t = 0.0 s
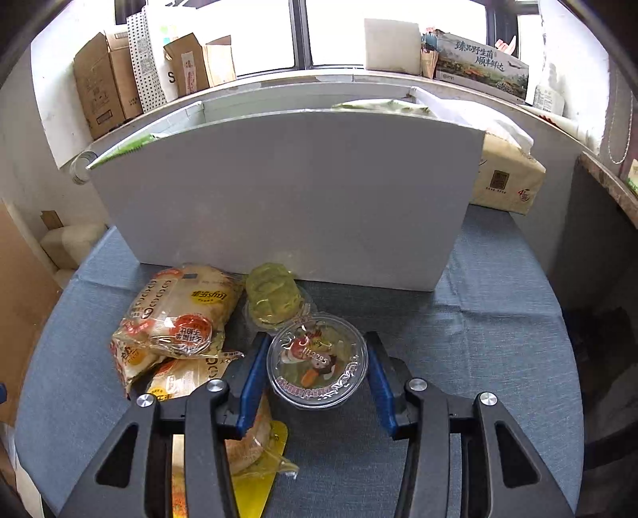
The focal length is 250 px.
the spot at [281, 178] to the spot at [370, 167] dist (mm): 46
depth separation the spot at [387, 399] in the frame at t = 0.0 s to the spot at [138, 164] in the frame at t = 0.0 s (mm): 48
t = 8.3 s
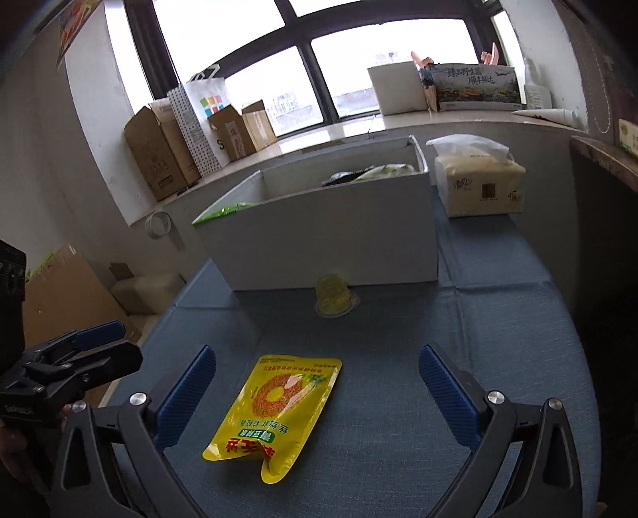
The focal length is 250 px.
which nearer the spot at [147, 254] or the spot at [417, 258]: spot at [417, 258]
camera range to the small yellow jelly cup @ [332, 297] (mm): 252
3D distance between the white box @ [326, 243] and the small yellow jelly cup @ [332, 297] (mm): 57
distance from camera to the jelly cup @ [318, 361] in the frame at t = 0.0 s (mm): 105
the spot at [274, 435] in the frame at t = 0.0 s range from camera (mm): 108
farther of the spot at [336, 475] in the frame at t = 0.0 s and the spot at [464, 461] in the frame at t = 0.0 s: spot at [336, 475] in the frame at t = 0.0 s
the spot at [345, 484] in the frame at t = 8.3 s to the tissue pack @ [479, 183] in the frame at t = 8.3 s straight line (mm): 373
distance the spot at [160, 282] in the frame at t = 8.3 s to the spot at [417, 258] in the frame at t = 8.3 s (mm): 905
